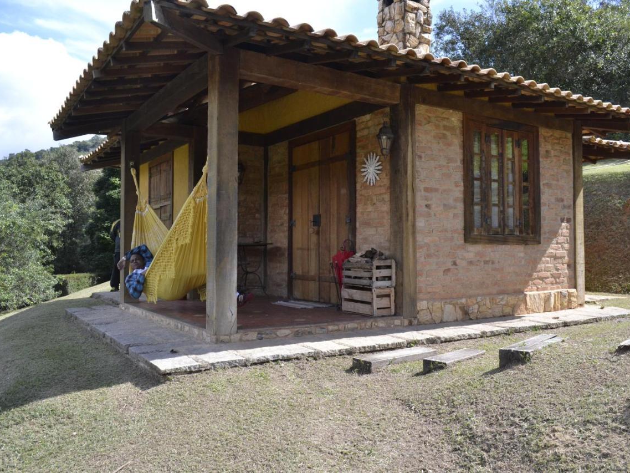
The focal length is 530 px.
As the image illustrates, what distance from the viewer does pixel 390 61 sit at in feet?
16.0

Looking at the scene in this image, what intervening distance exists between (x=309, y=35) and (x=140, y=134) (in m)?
3.62

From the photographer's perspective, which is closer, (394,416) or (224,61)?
(394,416)

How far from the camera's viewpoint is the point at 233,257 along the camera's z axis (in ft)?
15.0

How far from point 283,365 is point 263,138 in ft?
15.9

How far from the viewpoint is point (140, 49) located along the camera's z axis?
4523 mm

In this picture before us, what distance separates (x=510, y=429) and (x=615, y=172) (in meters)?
11.3

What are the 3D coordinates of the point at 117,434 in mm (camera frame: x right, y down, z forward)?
(-1149, 1150, 3124)

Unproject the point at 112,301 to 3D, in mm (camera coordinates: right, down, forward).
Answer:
(-3007, 962, 7973)

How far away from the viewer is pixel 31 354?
5048mm

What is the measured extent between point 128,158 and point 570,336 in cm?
556

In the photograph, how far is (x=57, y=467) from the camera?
286cm

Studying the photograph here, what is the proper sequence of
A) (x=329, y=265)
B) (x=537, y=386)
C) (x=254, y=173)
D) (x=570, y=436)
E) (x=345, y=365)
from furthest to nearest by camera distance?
(x=254, y=173) > (x=329, y=265) > (x=345, y=365) > (x=537, y=386) > (x=570, y=436)

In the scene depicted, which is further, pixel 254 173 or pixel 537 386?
pixel 254 173

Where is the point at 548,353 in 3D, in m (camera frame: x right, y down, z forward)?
(1.61, 0.81, 3.65)

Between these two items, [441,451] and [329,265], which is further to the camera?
[329,265]

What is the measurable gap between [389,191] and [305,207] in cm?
178

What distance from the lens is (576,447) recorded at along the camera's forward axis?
2.37m

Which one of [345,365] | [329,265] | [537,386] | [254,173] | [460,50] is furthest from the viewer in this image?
[460,50]

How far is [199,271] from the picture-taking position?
5.32 meters

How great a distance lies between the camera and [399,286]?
18.5 feet

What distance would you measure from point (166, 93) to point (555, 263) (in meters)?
5.31

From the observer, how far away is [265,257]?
8.22 m
